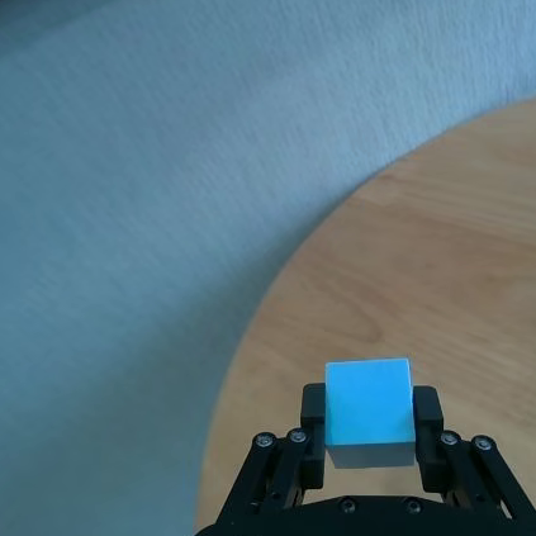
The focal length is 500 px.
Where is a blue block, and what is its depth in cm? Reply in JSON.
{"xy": [368, 392], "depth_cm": 16.4}
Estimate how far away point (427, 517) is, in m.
0.107
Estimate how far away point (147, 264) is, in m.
0.412
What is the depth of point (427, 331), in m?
0.329
